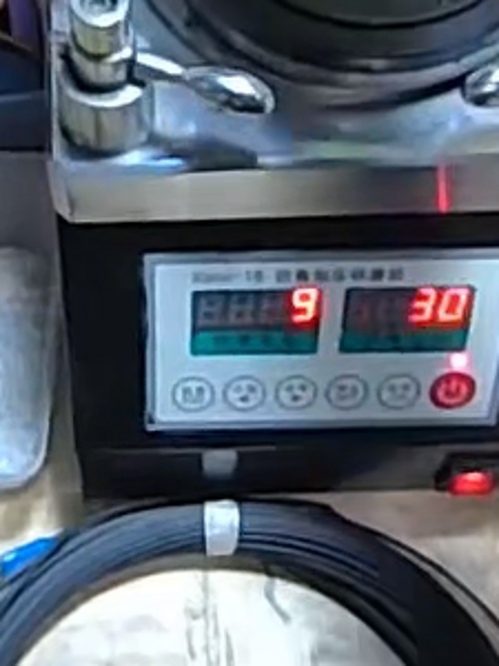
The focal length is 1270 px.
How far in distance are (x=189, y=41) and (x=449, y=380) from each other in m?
0.180

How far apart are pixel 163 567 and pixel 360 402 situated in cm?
14.9

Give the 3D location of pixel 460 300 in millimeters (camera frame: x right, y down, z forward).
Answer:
(86, -12, 532)

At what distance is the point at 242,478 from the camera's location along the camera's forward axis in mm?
626

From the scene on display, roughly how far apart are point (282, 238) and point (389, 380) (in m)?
0.081

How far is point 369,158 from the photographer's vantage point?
0.481 m

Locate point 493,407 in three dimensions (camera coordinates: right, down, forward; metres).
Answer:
(0.106, 0.033, 0.561)

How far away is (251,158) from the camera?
47.0 cm

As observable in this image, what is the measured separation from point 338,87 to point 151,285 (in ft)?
0.344

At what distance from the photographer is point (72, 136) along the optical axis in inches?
18.43

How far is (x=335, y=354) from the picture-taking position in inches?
21.26

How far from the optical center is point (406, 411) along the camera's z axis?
0.559 meters

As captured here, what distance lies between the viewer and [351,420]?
560 mm

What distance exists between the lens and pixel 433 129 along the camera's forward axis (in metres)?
0.479

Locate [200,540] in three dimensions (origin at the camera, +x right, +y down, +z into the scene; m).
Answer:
(-0.023, 0.101, 0.611)

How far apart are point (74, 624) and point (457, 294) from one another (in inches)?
10.20

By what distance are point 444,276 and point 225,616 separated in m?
0.218

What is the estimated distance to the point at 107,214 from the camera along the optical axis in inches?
19.36
